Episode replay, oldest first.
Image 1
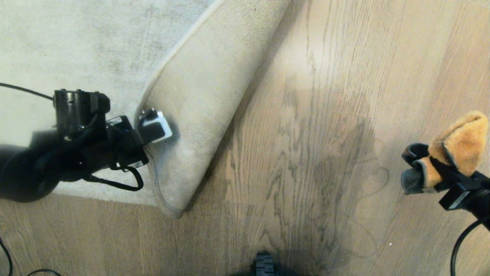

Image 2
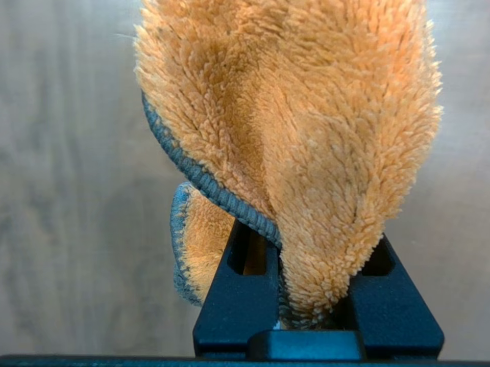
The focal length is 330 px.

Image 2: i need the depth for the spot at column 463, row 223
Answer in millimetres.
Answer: 273 millimetres
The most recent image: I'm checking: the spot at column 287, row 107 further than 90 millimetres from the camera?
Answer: no
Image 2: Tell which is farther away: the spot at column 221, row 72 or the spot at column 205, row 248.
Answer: the spot at column 205, row 248
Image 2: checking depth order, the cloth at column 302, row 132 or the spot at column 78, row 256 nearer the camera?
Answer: the cloth at column 302, row 132
